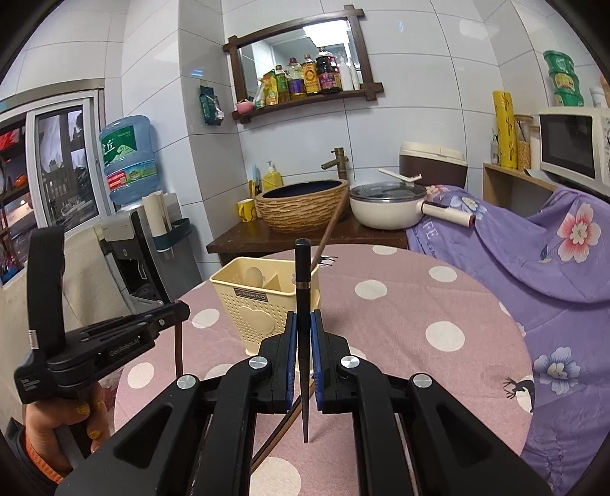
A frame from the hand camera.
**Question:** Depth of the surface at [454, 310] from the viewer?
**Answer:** 364mm

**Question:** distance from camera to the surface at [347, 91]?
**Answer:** 837mm

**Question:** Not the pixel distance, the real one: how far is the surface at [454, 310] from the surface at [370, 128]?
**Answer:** 933mm

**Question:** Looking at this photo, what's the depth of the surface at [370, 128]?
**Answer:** 966mm

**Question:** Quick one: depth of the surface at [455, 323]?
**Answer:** 336mm

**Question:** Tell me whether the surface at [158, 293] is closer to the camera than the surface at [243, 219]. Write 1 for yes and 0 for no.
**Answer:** 1

